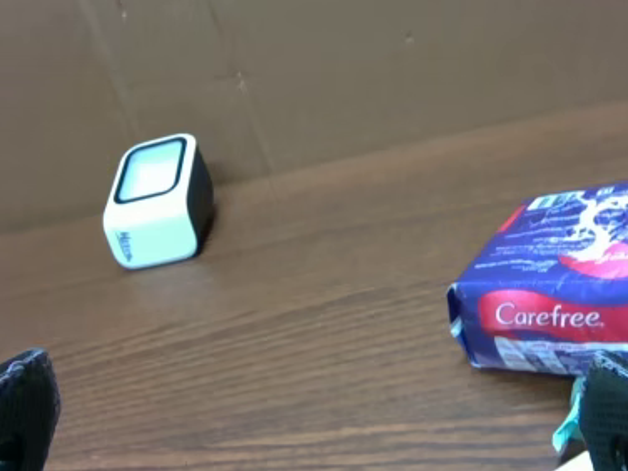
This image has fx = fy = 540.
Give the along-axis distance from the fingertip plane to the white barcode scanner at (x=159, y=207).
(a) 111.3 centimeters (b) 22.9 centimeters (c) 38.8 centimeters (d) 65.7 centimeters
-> c
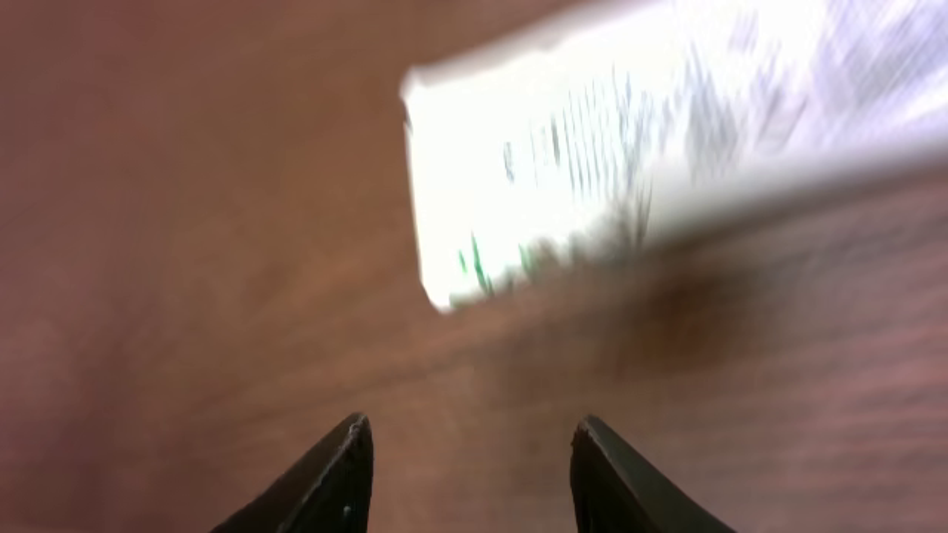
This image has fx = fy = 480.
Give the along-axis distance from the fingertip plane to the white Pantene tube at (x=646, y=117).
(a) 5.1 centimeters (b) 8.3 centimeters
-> b
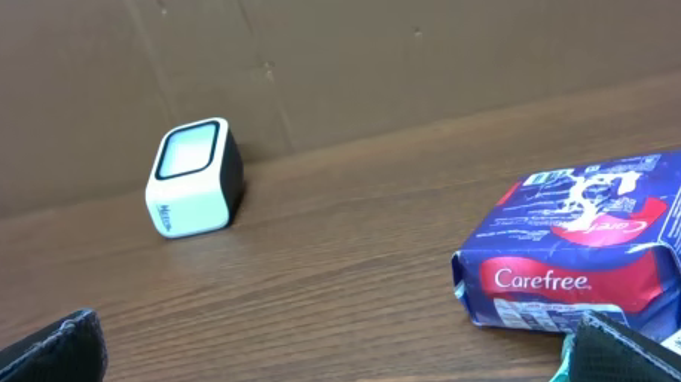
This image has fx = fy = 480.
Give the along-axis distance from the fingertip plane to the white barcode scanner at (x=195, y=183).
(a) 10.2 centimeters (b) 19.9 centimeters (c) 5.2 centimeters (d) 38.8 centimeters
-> d
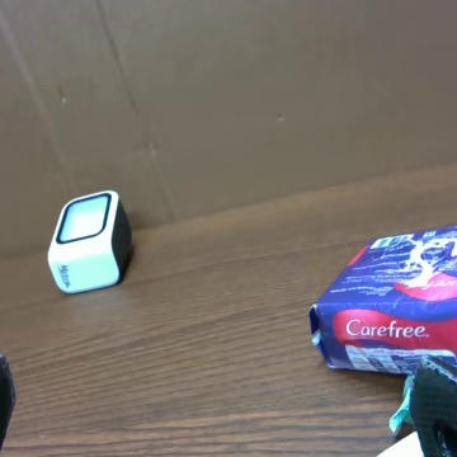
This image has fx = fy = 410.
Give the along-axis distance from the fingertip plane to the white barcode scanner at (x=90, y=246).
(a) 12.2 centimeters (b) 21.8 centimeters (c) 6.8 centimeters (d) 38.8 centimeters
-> d
